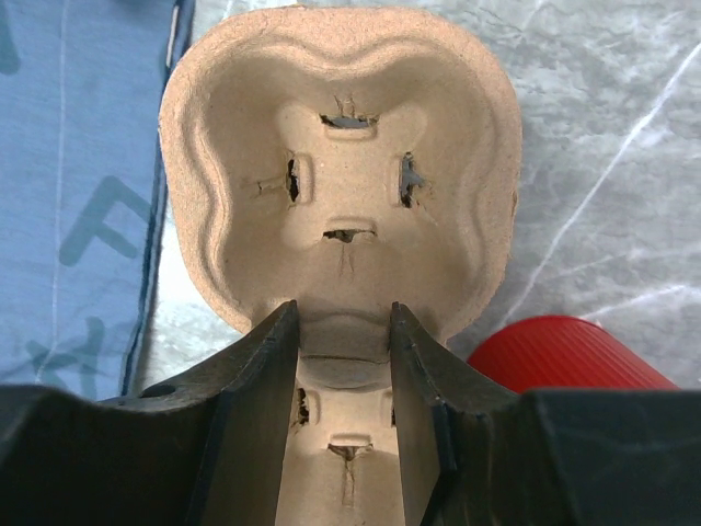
- Do you think the container located at (570, 353) or the cup carrier located at (340, 164) is closer to the camera?
- The cup carrier
- Please tell me whether point (299, 26) or point (636, 161) is farther from the camera.
- Point (636, 161)
- Need to know the nearer one: point (666, 196) or point (346, 18).
- Point (346, 18)
- Calculate the distance from the cup carrier located at (340, 164) to the container located at (570, 353). Measure in centimeters.
- 14.0 centimetres
- What's the depth to point (388, 452) in centimeters?
- 20.8 centimetres
